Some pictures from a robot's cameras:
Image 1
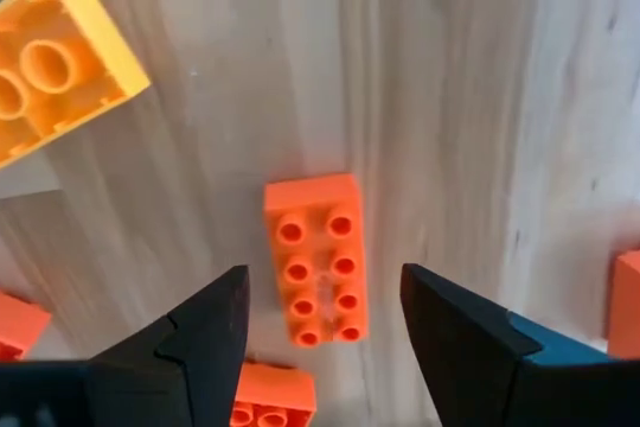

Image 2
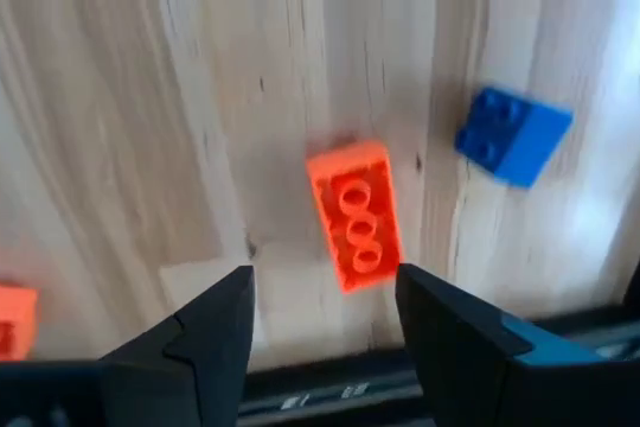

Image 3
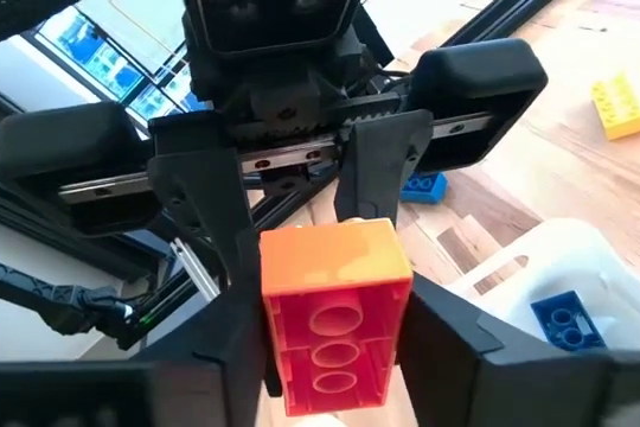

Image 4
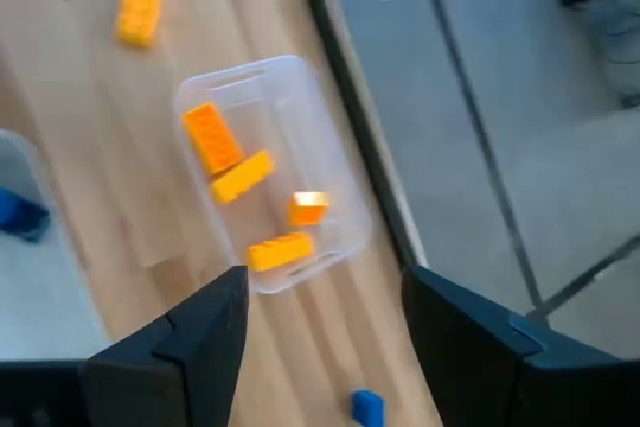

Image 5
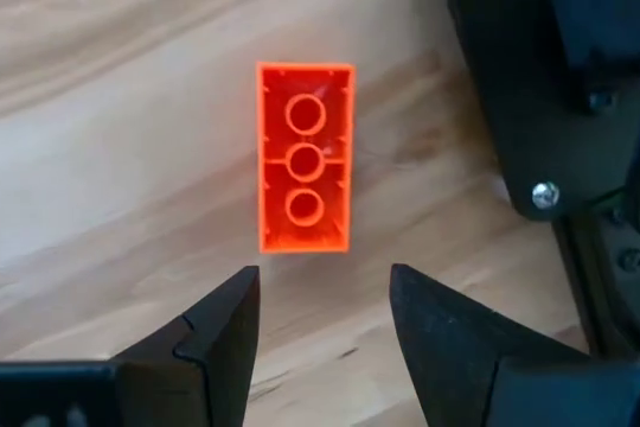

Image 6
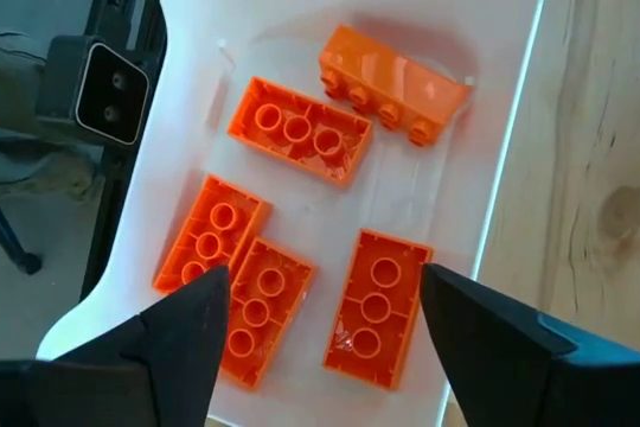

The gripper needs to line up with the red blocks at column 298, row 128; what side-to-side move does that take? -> left 0.7 centimetres
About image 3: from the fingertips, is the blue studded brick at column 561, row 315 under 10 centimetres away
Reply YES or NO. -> NO
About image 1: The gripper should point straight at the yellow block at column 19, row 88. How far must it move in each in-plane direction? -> left 8.2 centimetres, then up 5.2 centimetres
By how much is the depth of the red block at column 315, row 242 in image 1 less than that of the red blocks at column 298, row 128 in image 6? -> 5.8 centimetres
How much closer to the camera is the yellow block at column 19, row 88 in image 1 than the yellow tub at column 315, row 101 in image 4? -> 35.9 centimetres
